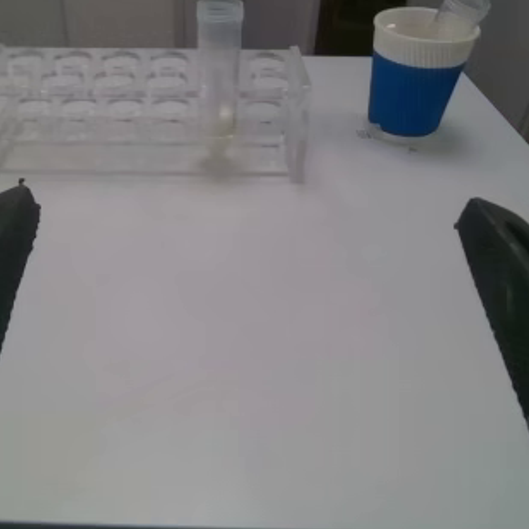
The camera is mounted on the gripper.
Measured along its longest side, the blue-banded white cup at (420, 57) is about 4.0 in.
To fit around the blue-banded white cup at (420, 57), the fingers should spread 2.5 in.
